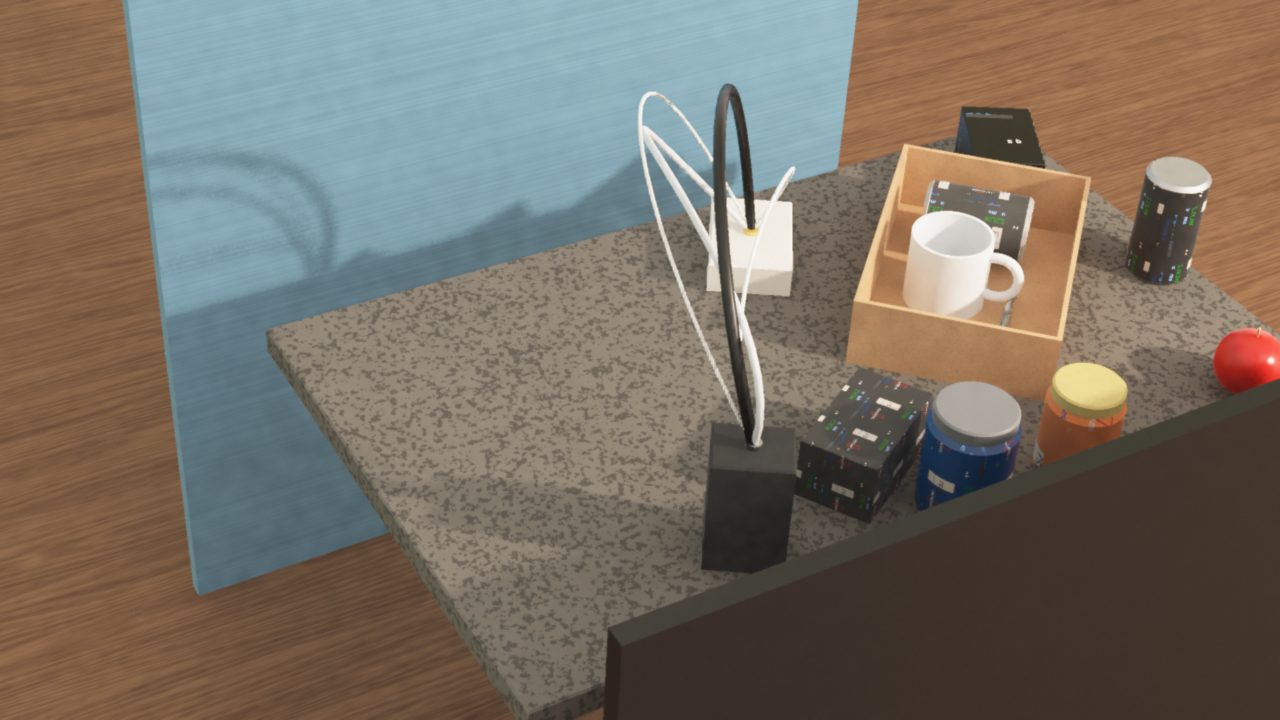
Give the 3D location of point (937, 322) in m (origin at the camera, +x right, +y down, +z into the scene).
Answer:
(0.285, -0.036, 1.969)

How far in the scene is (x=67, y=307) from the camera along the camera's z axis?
121.97 inches

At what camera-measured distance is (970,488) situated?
5.901 ft

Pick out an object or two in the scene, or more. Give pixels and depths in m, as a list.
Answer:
- jar [967, 442]: 1.773 m
- box [863, 445]: 1.825 m

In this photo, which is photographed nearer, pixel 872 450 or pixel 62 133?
pixel 872 450

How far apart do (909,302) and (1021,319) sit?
0.115 meters

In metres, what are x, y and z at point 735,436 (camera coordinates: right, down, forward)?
(0.081, 0.065, 1.741)

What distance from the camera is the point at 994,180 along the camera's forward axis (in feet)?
7.226

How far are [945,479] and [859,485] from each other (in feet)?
0.249

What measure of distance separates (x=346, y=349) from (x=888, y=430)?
53.9cm

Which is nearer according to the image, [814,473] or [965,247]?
[814,473]

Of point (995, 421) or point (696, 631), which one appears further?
point (995, 421)

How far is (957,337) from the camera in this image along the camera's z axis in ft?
6.474

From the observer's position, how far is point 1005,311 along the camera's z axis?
2.091 m

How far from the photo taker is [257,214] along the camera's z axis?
234.2 centimetres

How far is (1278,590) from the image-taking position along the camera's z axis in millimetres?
1836

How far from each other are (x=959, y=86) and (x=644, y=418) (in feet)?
6.463

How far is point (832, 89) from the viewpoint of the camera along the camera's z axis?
105.92 inches
